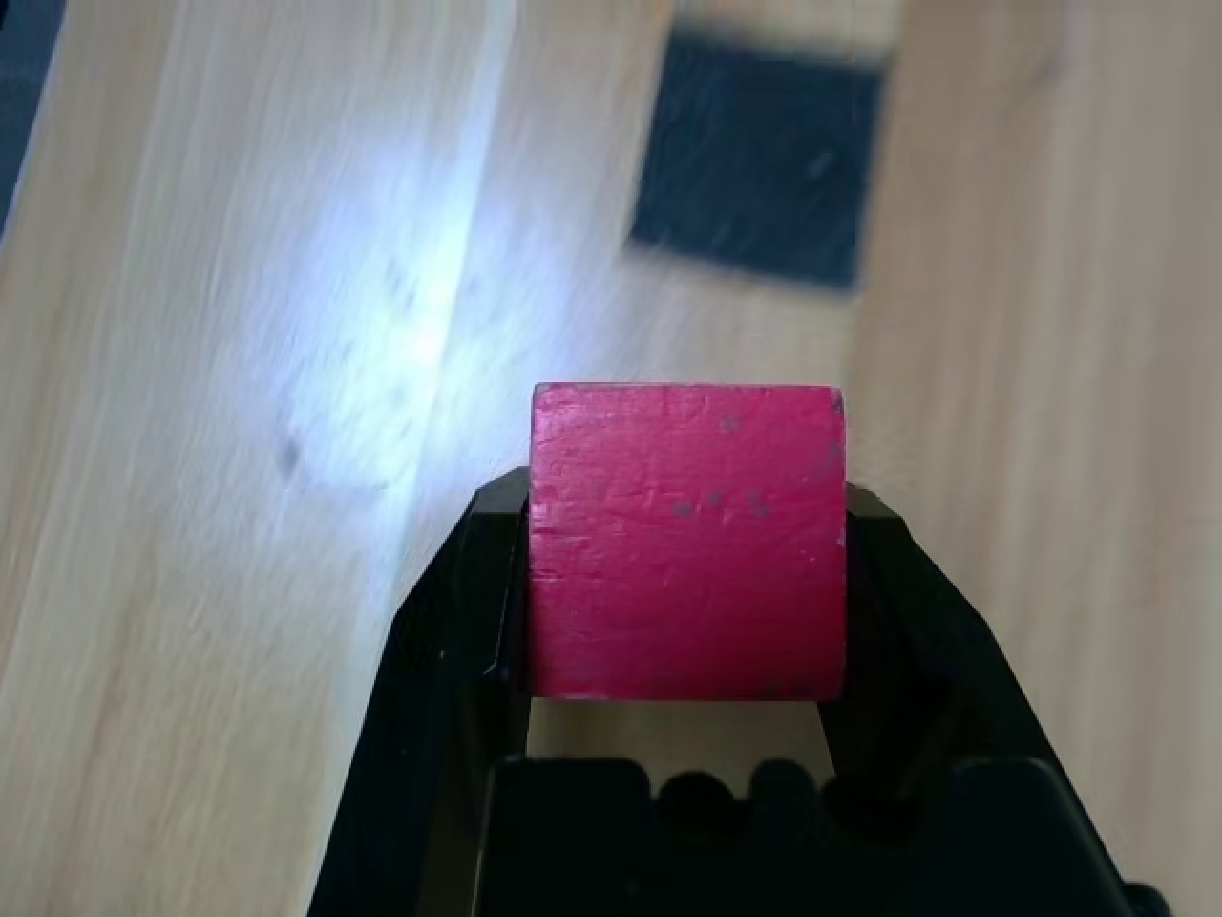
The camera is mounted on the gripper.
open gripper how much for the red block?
42 mm.
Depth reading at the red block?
99 mm.
